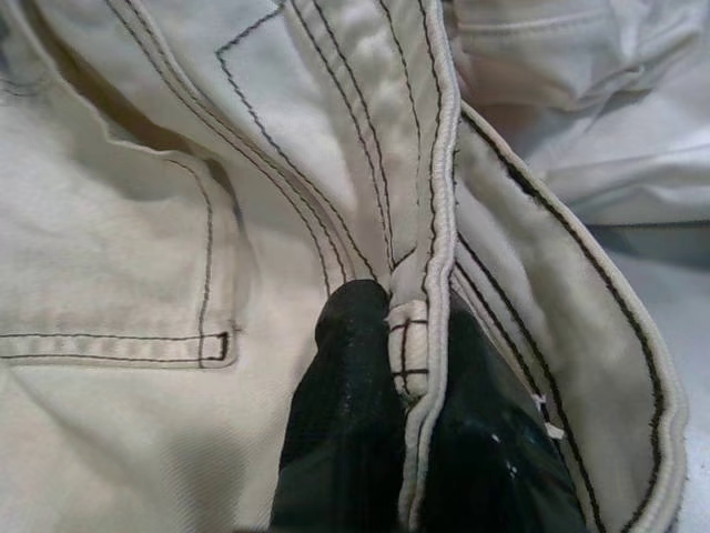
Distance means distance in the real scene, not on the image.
- Tell me the distance between point x=53, y=315 and point x=636, y=99.
- My estimate is 18.0cm.
- Can you tell how far point x=53, y=315 is from the camera?
- I'd say 12.4cm.
- At what distance from the camera does point x=196, y=130 appear?
- 12.0cm or so.
- Give the 3D distance separating point x=184, y=305 and point x=538, y=322.
- I'd say 9.1cm.
- Guess how far point x=256, y=153 is from the lens.
- 11.1cm from the camera.
- Please estimate how far point x=256, y=153 lies from point x=196, y=130.
- Around 2.2cm, point to point.
- What depth would a depth sensor at the camera report for point x=636, y=99?
- Looks like 13.4cm.
- What's the distance from my viewpoint to point x=626, y=30?
- 12.2cm, roughly.
